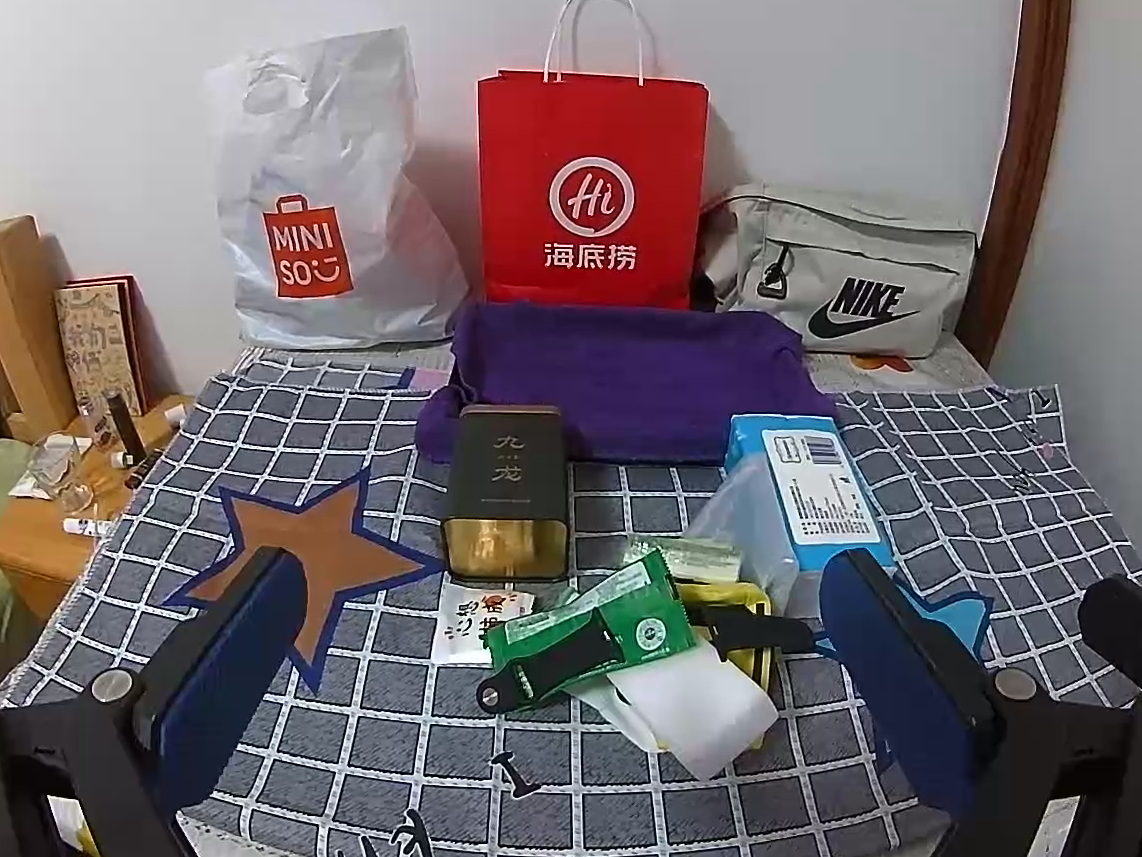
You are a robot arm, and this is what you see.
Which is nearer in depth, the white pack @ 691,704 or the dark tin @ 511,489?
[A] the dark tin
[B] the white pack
B
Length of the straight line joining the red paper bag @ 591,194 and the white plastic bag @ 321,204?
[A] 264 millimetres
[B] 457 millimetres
A
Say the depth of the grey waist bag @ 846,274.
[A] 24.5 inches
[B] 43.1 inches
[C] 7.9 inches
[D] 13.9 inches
A
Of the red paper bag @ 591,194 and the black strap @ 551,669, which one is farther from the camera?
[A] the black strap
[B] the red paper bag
B
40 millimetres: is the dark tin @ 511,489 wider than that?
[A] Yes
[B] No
A
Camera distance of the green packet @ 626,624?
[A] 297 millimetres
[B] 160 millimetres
A
